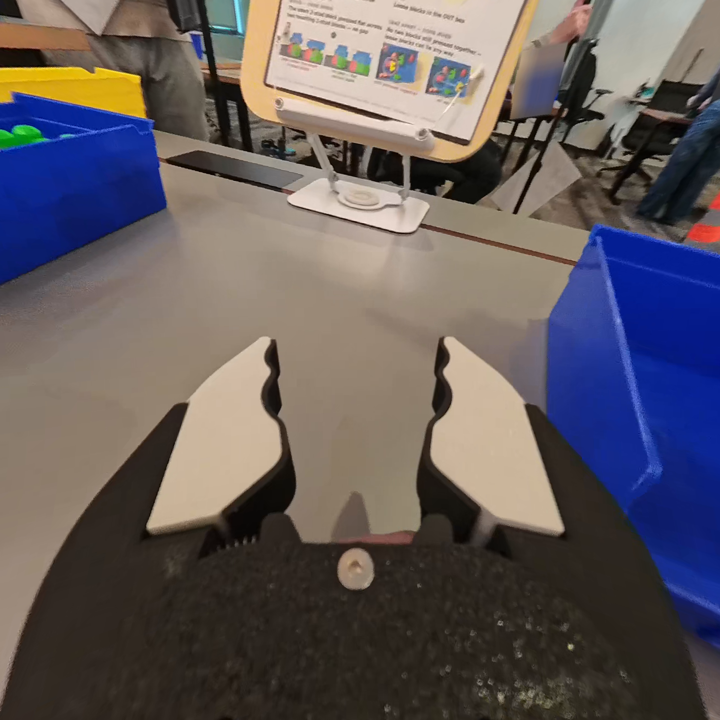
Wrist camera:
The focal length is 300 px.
What distance separates the point at (18,409) from the camera? Answer in centimeters. Number only.
Answer:
21
Judging from the image, how far is the point at (150,412) from the point at (656,209)? Answer in centimeters. Number only.
Answer:
437
How far is the point at (284,11) from where the picture was taken? Answer in centimeters. Number only.
Answer:
38
